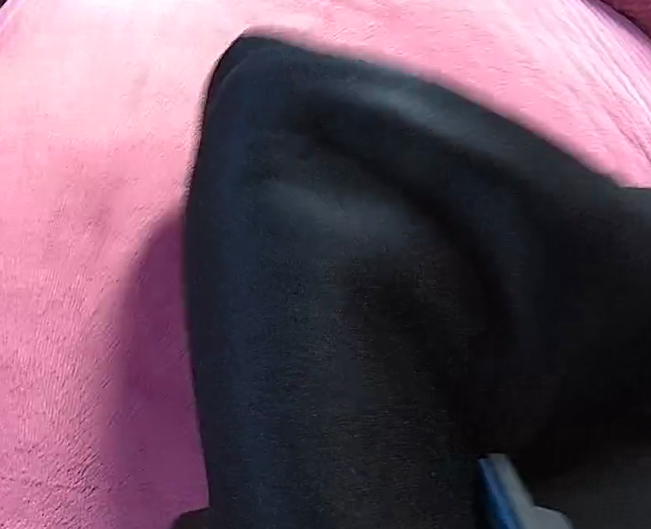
Q: Could you check which is nearer to the camera, the pink plush bed cover at (x=47, y=249) or point (x=369, y=173)?
A: point (x=369, y=173)
Q: Estimate the camera's range to point (x=457, y=117). (Unit: mm) Leave out the unit.
A: 123
Q: Judging from the image, how far is point (x=457, y=117) from the pink plush bed cover at (x=47, y=249)? (Unit: mm) Leave out the unit.
A: 134
Q: what depth is point (x=403, y=42) at
(Unit: mm) Leave out the unit.
A: 305
Q: Depth comparison between point (x=499, y=527) and point (x=20, y=355): which is farther?
A: point (x=20, y=355)
